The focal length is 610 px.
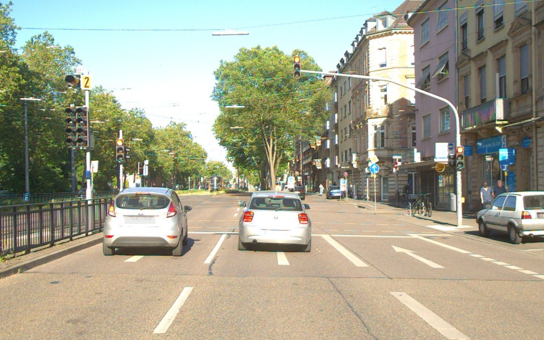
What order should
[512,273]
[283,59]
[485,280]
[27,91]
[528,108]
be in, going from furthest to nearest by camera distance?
[283,59] > [27,91] > [528,108] > [512,273] > [485,280]

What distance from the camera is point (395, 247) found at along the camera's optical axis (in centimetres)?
1647

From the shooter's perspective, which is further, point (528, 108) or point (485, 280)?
point (528, 108)

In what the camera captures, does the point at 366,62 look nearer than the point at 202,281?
No

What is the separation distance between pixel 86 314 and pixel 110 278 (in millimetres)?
2874

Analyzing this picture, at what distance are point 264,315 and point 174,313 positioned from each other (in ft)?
3.54

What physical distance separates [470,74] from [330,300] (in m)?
27.4

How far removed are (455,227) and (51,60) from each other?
5823 cm

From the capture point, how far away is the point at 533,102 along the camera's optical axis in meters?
25.7

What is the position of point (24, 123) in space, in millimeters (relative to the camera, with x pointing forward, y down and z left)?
(69724, -4954, 27912)

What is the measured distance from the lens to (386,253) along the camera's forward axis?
14.9 m

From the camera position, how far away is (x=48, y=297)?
8329 mm

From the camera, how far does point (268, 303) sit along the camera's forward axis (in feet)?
26.7

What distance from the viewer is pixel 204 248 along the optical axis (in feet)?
49.6

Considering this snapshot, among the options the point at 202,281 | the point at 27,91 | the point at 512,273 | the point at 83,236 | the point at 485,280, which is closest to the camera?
the point at 202,281

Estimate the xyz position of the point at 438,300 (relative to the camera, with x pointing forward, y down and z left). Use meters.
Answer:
(8.55, 1.75, -2.33)

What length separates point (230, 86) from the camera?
7408 centimetres

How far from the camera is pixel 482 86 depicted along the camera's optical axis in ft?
105

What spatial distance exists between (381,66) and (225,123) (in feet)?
71.2

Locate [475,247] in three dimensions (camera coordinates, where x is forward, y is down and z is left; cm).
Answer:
(1676, 203, -558)

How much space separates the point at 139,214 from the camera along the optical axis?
12.9m

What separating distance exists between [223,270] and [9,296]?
3992 mm

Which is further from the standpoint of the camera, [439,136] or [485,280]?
[439,136]
